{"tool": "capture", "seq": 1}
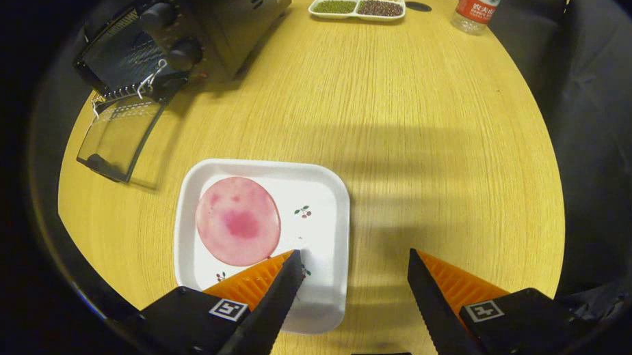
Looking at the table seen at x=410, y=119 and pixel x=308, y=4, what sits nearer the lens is the table seen at x=410, y=119.
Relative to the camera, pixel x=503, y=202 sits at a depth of 13.6 centimeters.
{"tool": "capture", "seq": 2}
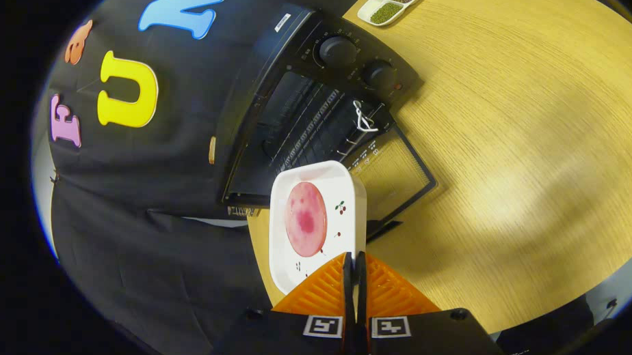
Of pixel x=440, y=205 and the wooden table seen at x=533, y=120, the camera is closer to the wooden table seen at x=533, y=120.
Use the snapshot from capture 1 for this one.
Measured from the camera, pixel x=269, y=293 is 9.5 centimeters away.
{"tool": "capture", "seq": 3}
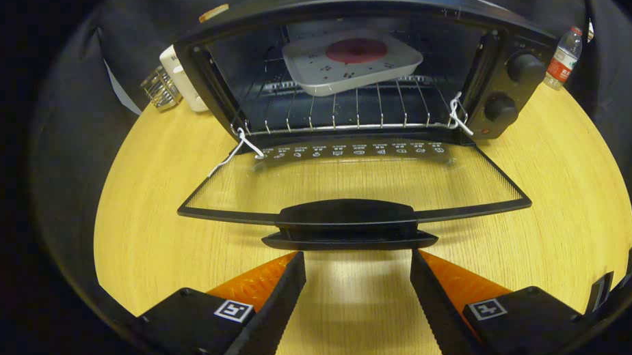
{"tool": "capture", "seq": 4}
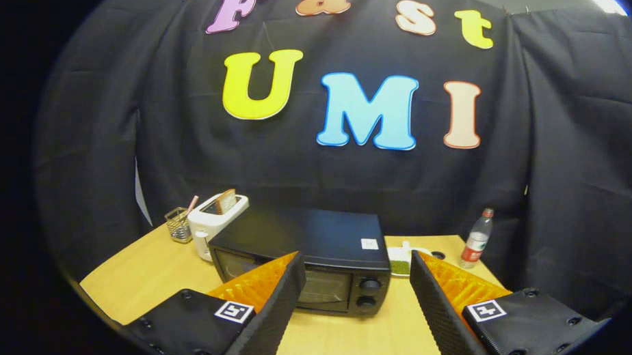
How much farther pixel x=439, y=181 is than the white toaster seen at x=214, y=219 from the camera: 27.0 centimeters.
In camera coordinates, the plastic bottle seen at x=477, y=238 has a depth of 47.9 centimeters.
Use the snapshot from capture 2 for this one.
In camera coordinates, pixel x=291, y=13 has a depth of 17.0 centimeters.
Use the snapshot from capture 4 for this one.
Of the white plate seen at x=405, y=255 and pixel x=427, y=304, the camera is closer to pixel x=427, y=304.
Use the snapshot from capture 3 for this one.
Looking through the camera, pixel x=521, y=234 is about 14.2 centimeters away.
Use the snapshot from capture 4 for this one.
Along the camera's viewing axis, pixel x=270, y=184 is 83.2 centimeters out.
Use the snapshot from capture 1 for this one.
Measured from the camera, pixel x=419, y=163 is 16.1 centimeters away.
